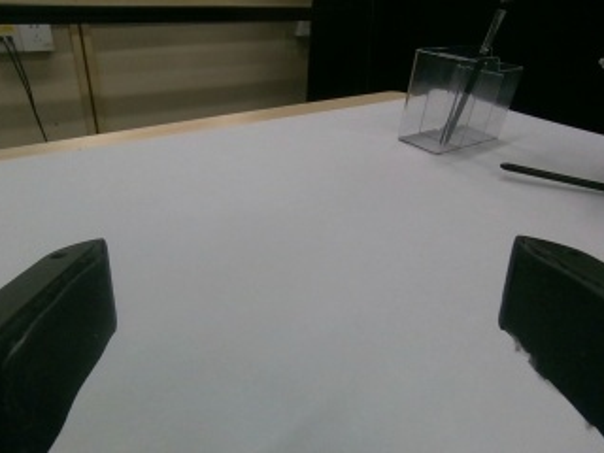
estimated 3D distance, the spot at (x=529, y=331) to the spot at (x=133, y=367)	16.8 centimetres
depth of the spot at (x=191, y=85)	161.1 centimetres
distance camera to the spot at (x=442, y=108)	45.0 centimetres
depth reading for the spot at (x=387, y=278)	26.8 centimetres
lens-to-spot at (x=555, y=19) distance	99.9 centimetres
